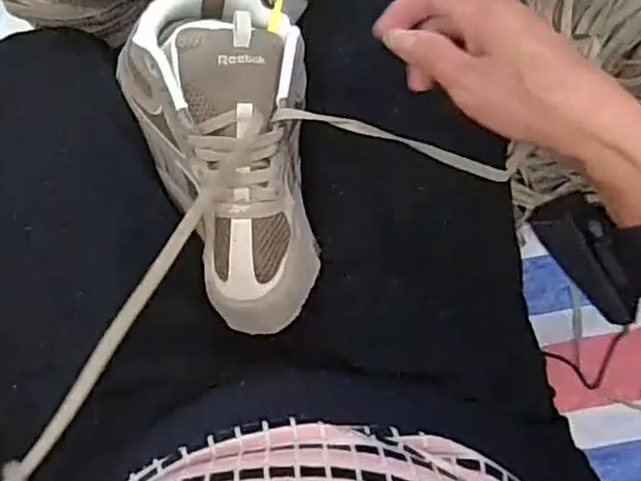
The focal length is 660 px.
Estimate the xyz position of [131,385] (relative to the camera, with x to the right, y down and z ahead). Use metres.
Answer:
(-0.126, 0.091, 0.432)

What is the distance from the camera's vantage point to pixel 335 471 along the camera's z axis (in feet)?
1.086

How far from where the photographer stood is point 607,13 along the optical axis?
60.2cm

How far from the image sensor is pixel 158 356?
17.70 inches

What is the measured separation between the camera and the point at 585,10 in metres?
0.610

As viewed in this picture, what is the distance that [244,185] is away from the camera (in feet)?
1.396

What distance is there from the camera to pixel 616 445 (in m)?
0.843

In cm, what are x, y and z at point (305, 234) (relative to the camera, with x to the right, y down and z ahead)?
(-1.3, -0.7, 45.4)

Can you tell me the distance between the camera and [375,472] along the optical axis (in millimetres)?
335

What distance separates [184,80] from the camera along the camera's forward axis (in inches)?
16.22

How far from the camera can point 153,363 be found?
0.446 m
